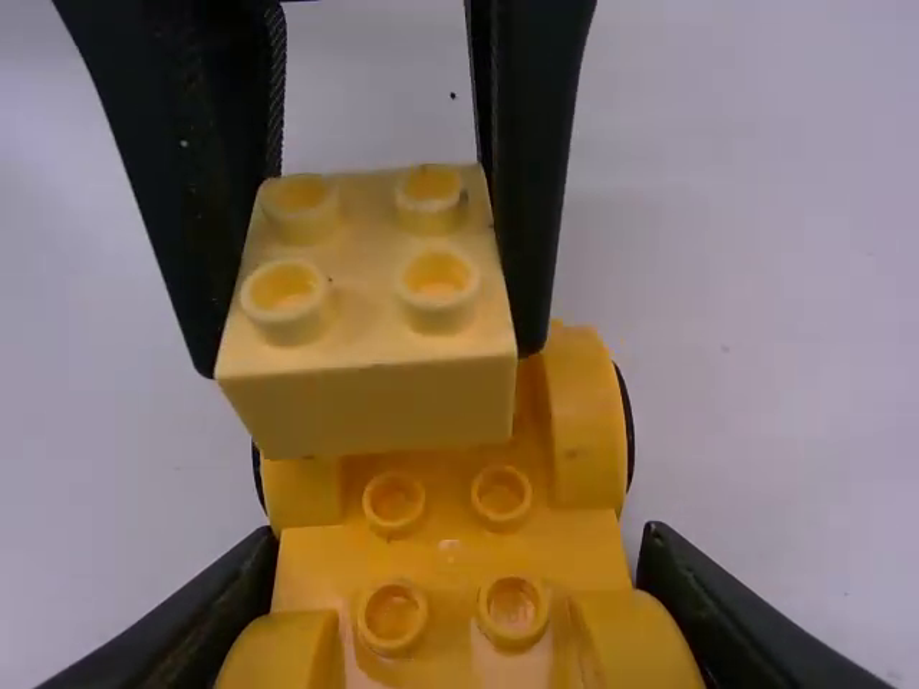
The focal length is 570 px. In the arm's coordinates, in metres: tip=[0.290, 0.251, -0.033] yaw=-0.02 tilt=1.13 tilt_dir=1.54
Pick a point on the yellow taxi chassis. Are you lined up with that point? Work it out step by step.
Yellow taxi chassis: at (447, 551)
Spot straight below the gripper: (465, 557)
Error right in the image ≈ -0.003 m
Error up in the image ≈ -0.004 m
Image right, in the arm's axes = (cos(yaw), sin(yaw)) = (cos(-0.02), sin(-0.02)) = (1.000, -0.020)
Image up, in the arm's axes = (-sin(yaw), cos(yaw)) = (0.020, 1.000)
Move = error right × image right + error up × image up = -0.003 × (1.000, -0.020) + (-0.004) × (0.020, 1.000) = (-0.003, -0.004) m
Goal = tip + move = (0.290, 0.251) + (-0.003, -0.004) = (0.287, 0.247) m
Length of the move = √((-0.003)² + (-0.004)²) = 0.005 m
Lined up (within 0.02 m)? 0.005 < 0.02, so yes
